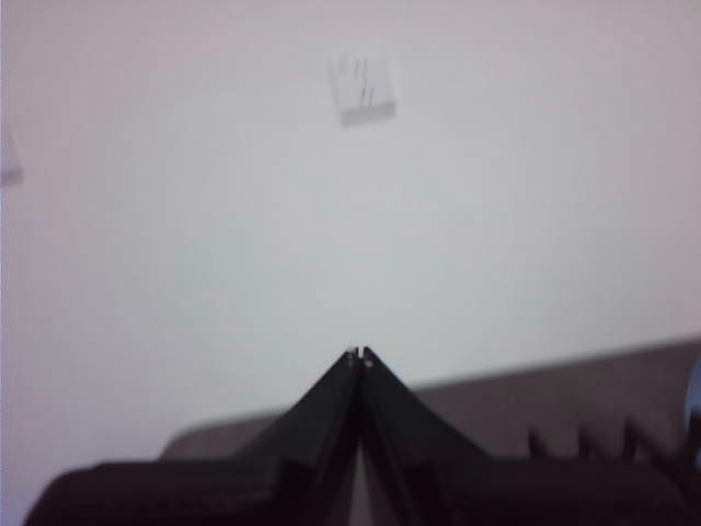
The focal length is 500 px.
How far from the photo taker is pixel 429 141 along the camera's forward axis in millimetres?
764

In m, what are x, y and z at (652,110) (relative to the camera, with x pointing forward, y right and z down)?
(0.770, 0.452, -0.237)

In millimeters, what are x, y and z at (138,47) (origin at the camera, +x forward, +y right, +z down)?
(718, -316, -311)

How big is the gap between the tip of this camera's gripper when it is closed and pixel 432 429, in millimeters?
46

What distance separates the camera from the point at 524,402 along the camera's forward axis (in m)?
0.75

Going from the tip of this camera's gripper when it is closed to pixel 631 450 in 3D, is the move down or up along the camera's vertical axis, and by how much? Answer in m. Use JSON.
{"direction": "down", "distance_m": 0.166}

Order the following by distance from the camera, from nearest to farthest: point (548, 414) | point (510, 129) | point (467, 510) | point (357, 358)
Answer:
point (467, 510) < point (357, 358) < point (548, 414) < point (510, 129)

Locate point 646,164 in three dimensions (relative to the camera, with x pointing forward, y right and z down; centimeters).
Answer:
(79.0, 45.5, -15.6)

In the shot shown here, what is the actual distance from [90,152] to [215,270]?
0.25 metres

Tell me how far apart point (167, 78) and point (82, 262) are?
314 mm

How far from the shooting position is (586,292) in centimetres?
83.9

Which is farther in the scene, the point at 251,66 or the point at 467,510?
the point at 251,66

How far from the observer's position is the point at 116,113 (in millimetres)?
737

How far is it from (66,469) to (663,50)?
1.18m

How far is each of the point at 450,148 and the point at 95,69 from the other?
1.750 ft

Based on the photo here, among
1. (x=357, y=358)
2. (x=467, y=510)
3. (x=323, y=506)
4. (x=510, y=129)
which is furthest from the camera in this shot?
(x=510, y=129)

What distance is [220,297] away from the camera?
808 mm

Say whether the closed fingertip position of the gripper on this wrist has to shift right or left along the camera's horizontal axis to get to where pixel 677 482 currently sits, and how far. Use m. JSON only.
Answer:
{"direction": "right", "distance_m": 0.320}

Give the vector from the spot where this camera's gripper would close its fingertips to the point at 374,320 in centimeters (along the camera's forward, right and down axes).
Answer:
(69.5, 2.6, 6.8)

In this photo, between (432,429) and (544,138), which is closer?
(432,429)

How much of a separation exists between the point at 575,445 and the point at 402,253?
363mm

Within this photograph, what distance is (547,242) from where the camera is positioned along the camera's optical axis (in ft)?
2.67

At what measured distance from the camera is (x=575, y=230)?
0.81 metres

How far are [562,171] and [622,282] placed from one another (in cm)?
22.1

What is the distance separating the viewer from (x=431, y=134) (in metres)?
0.76

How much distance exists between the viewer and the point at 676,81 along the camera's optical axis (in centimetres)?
76.3

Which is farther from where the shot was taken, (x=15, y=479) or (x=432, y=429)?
(x=15, y=479)
